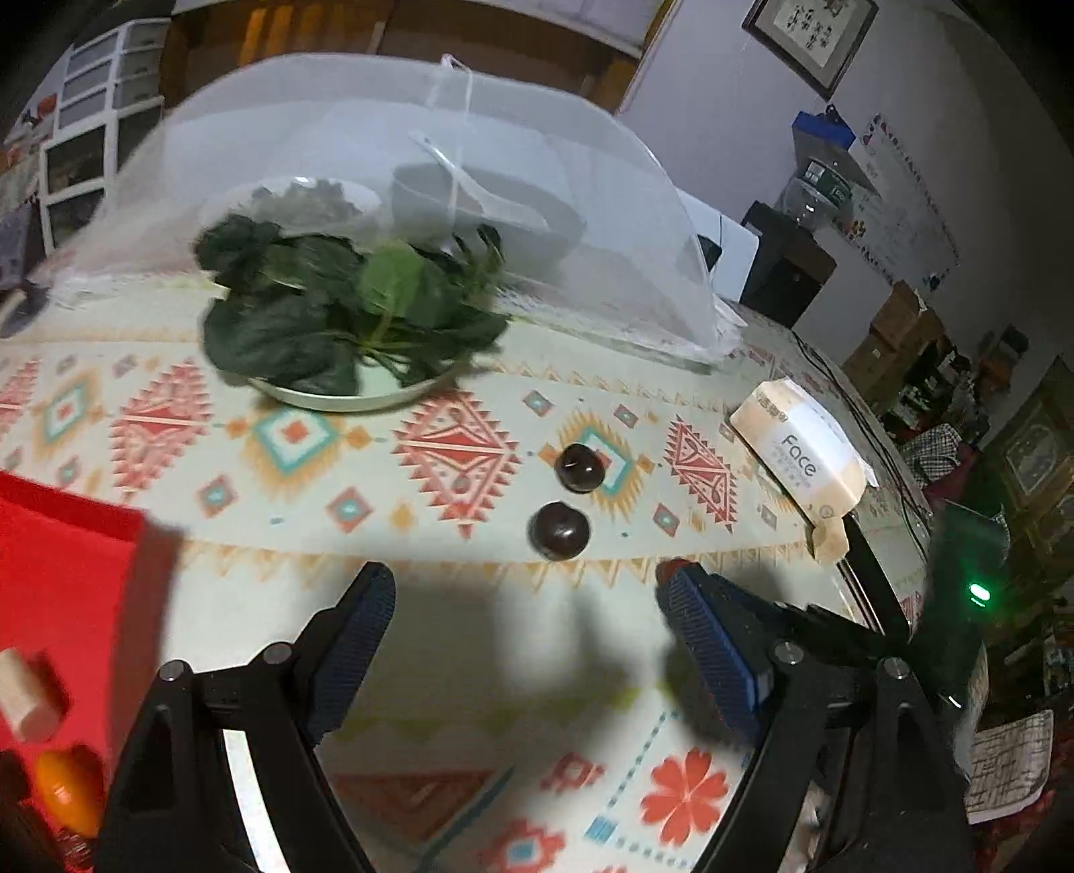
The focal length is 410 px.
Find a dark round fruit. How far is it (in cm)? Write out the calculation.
Pixel: (557, 528)
Edges: (538, 510), (580, 552)
Size in the image = sqrt((580 - 538)^2 + (552 - 510)^2) = 59 px
Actual size ≈ 2.9 cm
Distance from the camera = focal length * actual size / size in the image = 410 * 2.9 / 59 = 20.2 cm
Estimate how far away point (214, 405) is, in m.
0.184
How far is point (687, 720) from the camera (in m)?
0.168
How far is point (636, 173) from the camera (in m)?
0.319
